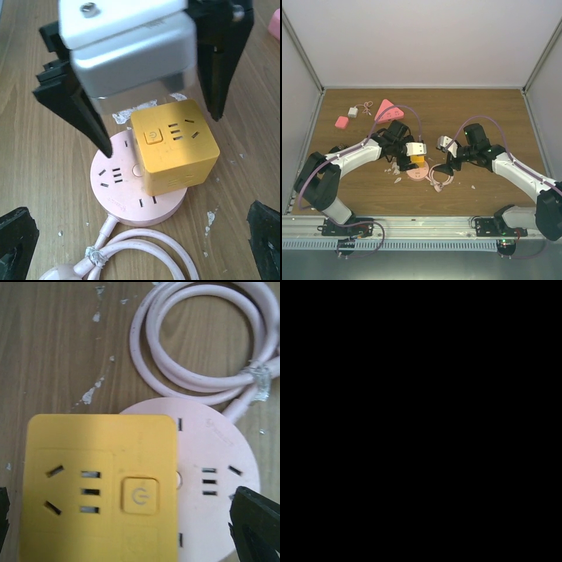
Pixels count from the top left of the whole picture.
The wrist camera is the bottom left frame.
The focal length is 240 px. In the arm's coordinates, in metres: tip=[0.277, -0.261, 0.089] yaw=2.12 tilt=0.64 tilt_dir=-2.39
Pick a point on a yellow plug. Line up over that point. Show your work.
Yellow plug: pixel (99, 491)
Where the gripper would land: (118, 503)
Gap right in the image ≈ -0.006 m
Gap up in the image ≈ 0.006 m
Image right, in the arm's axes = (cos(yaw), sin(yaw)) = (cos(2.12), sin(2.12)) = (-0.522, 0.853)
Image up, in the arm's axes = (-sin(yaw), cos(yaw)) = (-0.853, -0.522)
Move = gap right × image right + gap up × image up = -0.006 × (-0.522, 0.853) + 0.006 × (-0.853, -0.522) = (-0.002, -0.008) m
Goal = tip + move = (0.277, -0.261) + (-0.002, -0.008) = (0.275, -0.269) m
Length of the move = √((-0.002)² + (-0.008)²) = 0.008 m
Lined up before moving (within 0.02 m)? 0.008 < 0.02, so yes
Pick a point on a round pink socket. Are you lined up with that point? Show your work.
Round pink socket: pixel (216, 470)
Where the gripper would land: (118, 503)
Gap right in the image ≈ 0.048 m
Gap up in the image ≈ 0.010 m
Image right, in the arm's axes = (cos(yaw), sin(yaw)) = (cos(2.12), sin(2.12)) = (-0.522, 0.853)
Image up, in the arm's axes = (-sin(yaw), cos(yaw)) = (-0.853, -0.522)
Move = gap right × image right + gap up × image up = 0.048 × (-0.522, 0.853) + 0.010 × (-0.853, -0.522) = (-0.034, 0.036) m
Goal = tip + move = (0.277, -0.261) + (-0.034, 0.036) = (0.243, -0.225) m
Length of the move = √((-0.034)² + 0.036²) = 0.050 m
Lined up (within 0.02 m)? 0.050 ≥ 0.02, so no
